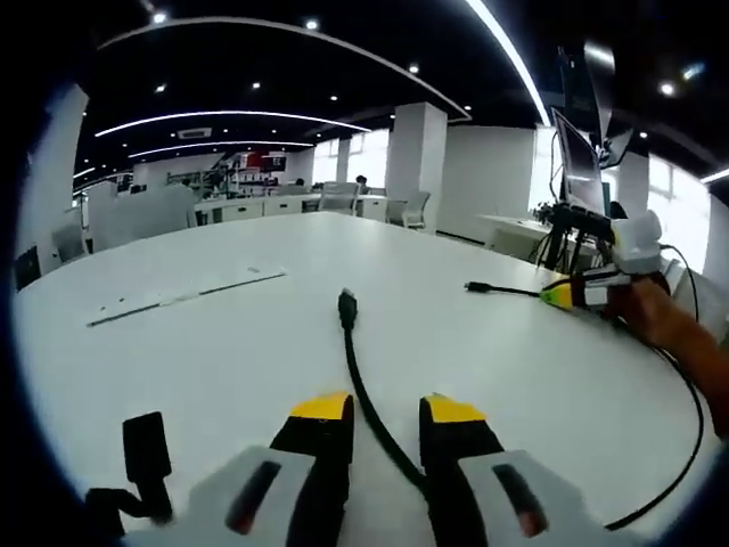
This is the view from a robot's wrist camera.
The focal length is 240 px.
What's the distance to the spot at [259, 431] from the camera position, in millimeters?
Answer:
around 97 millimeters
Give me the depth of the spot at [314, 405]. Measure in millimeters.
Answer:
around 91 millimeters
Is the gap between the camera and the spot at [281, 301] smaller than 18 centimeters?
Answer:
no
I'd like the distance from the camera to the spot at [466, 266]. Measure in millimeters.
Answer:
around 394 millimeters
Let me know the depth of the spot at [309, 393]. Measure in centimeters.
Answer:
around 13 centimeters
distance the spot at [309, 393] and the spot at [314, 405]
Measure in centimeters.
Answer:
around 4 centimeters
